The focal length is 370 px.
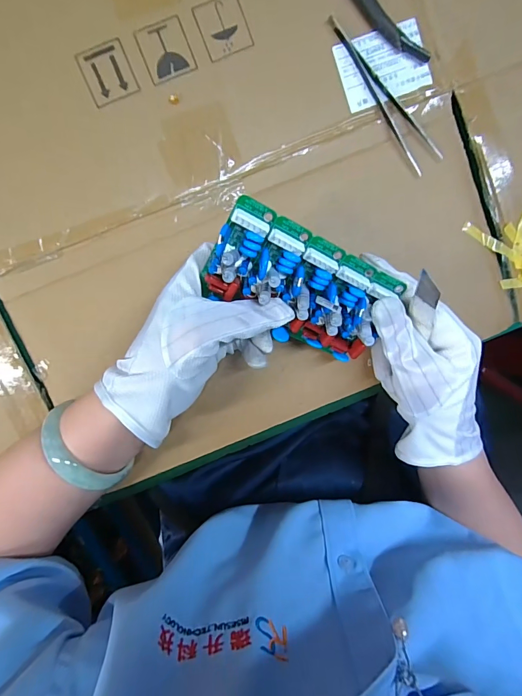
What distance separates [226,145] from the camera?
0.293 m

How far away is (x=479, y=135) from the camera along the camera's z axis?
299 millimetres

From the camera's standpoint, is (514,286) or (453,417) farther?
(514,286)

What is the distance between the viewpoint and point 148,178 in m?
0.295

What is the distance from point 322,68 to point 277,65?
0.118ft

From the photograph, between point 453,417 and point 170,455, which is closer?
point 453,417

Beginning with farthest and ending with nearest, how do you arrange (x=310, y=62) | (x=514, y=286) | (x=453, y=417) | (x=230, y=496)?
(x=230, y=496) > (x=514, y=286) > (x=310, y=62) > (x=453, y=417)

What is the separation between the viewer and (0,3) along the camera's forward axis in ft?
0.891

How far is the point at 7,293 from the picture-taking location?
0.299 metres

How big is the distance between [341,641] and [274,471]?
0.625 feet

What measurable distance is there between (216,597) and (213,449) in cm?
11.3

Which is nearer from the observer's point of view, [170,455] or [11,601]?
[11,601]

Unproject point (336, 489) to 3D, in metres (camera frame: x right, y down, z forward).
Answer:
(0.081, 0.152, 0.402)

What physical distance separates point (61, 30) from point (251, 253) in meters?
0.228

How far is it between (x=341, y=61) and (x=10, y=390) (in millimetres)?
369

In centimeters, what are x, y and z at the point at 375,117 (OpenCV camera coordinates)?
(9.1, -18.4, 29.8)

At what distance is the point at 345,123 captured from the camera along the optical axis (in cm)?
29.8

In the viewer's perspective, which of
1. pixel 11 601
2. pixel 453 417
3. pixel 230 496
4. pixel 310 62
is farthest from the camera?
pixel 230 496

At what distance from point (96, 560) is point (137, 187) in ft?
2.308

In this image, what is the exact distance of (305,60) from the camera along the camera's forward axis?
290 millimetres

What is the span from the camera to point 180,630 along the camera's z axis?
8.40 inches

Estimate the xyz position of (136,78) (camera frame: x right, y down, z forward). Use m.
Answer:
(-0.094, -0.203, 0.283)

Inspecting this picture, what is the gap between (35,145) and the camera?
0.284 m
